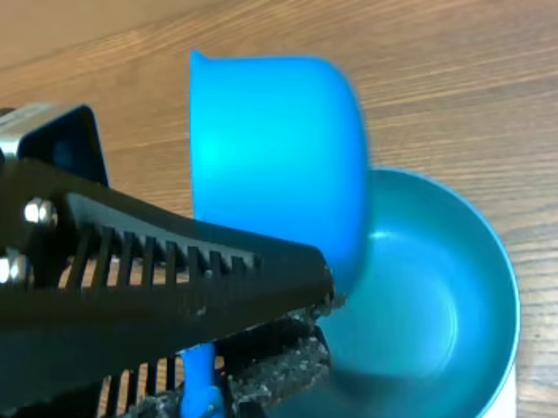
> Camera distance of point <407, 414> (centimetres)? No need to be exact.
32 centimetres
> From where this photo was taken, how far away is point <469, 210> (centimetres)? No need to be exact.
28 centimetres
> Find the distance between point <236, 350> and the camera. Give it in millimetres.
124 millimetres
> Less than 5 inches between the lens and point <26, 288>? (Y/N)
Y
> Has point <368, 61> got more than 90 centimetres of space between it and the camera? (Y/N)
N
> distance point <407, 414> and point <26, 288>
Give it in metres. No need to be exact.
0.28 metres
